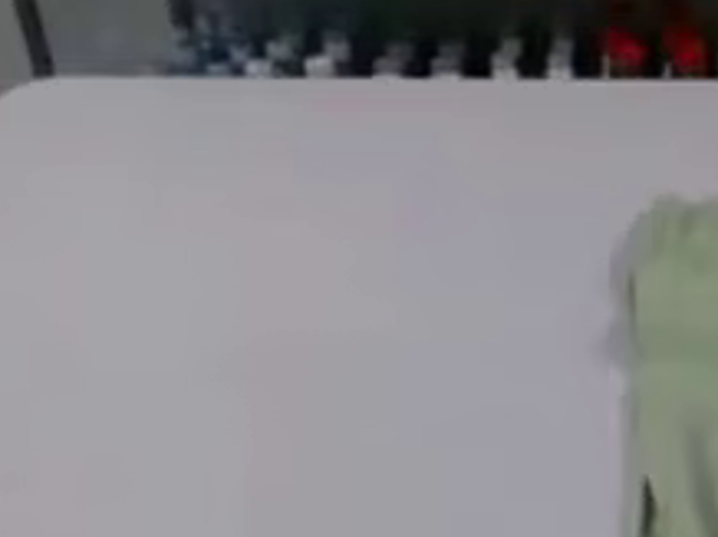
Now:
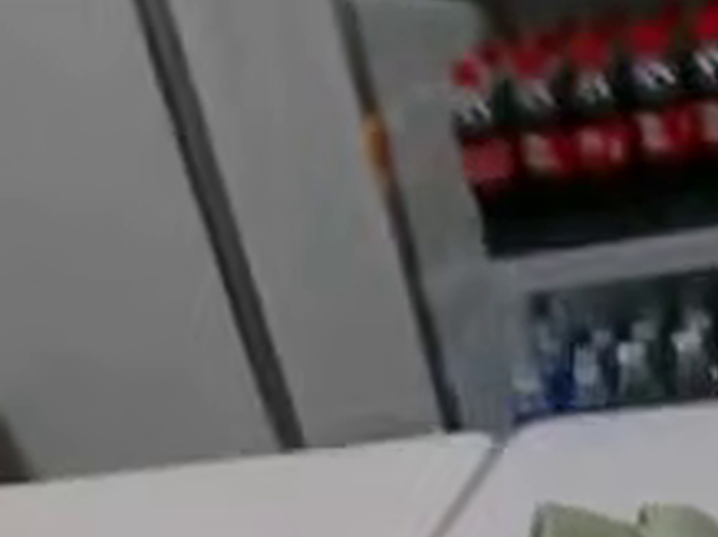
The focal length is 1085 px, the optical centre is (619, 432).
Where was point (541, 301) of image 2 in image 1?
[182, 5]
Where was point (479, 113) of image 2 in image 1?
out of view
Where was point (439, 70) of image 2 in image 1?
out of view
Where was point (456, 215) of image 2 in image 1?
out of view
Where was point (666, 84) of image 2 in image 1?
out of view
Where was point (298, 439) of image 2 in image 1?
out of view
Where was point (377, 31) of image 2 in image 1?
out of view
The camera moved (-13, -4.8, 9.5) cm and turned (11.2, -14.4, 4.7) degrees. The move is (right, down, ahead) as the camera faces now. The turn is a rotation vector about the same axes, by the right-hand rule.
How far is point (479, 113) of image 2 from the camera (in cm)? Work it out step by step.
Match in image 1: out of view, so can't triangulate
Estimated depth ≈ 126.8 cm
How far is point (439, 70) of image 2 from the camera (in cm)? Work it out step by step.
Match in image 1: out of view, so can't triangulate
Estimated depth ≈ 133.4 cm
